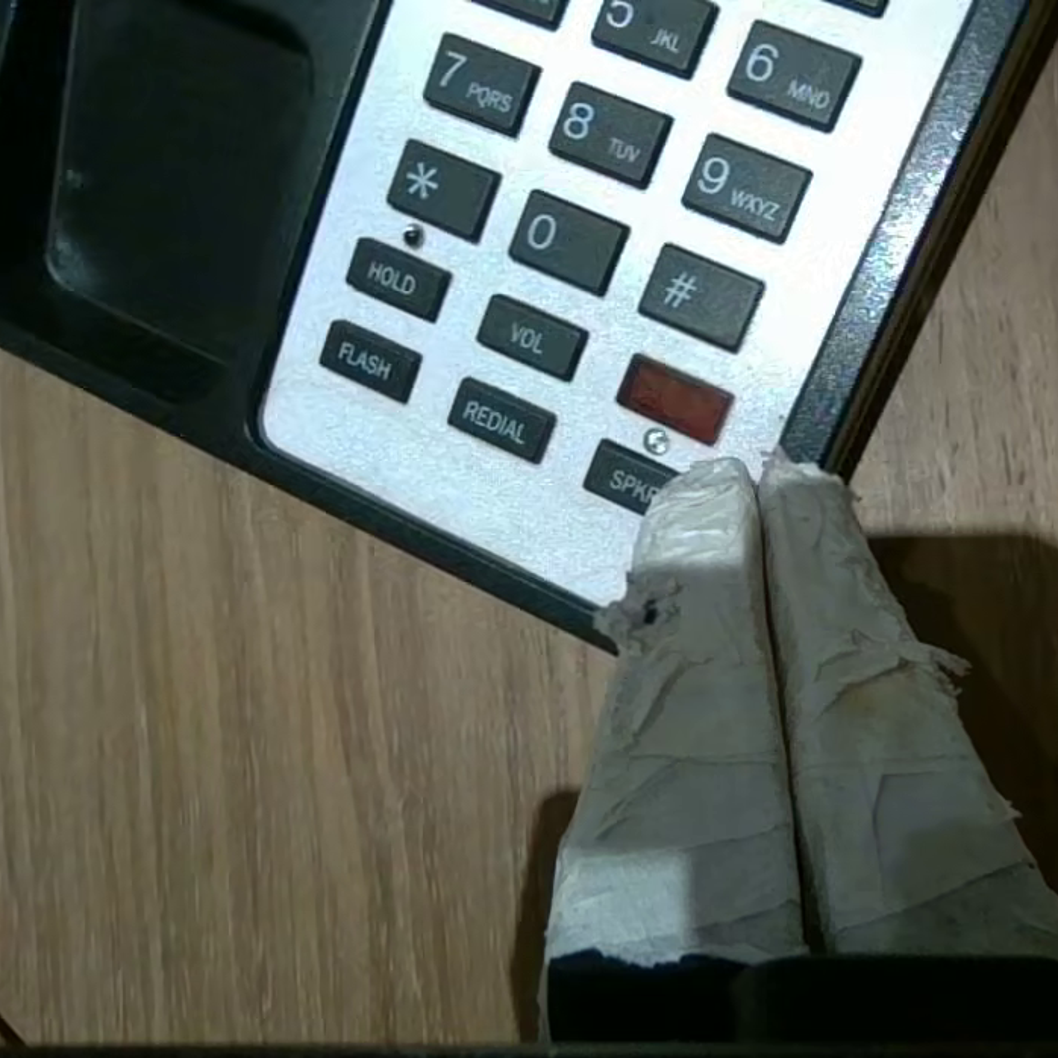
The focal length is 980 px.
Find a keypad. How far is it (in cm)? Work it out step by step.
Pixel: (608, 134)
Edges: (560, 115), (659, 153)
Size in pixels = √((659 − 560)² + (153 − 115)²) = 106 px
True size ≈ 1.5 cm
Distance = focal length × true size / size in pixels = 980 × 1.5 / 106 = 13.9 cm
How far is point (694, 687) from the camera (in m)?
0.086
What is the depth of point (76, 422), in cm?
18.2
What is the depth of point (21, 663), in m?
0.189
